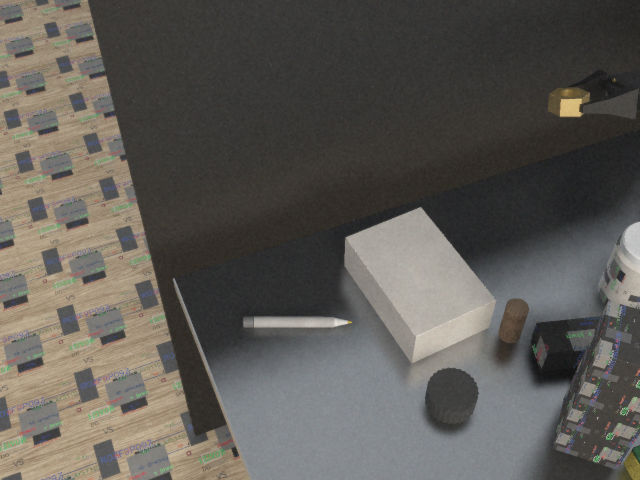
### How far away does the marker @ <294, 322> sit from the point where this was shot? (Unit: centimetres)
Roughly 105.6 centimetres

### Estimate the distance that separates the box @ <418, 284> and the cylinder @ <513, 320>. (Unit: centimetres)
Roughly 12.2 centimetres

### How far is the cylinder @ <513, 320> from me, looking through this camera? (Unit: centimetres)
Roughly 101.4 centimetres

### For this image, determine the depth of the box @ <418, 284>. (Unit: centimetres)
Roughly 103.4 centimetres

